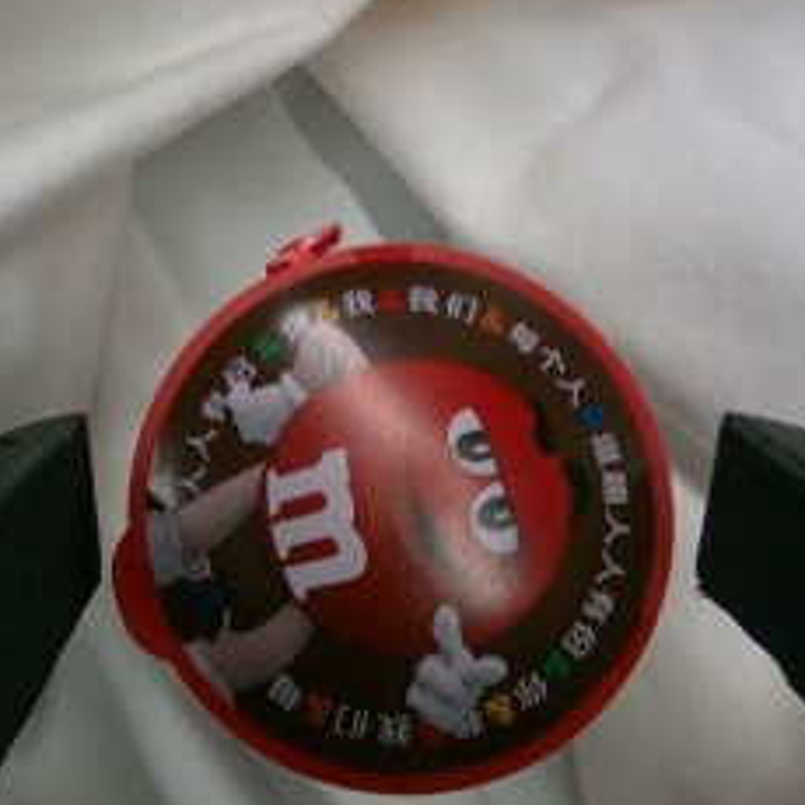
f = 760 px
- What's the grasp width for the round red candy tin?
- 2.4 inches.
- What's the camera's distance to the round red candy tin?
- 3.3 inches.
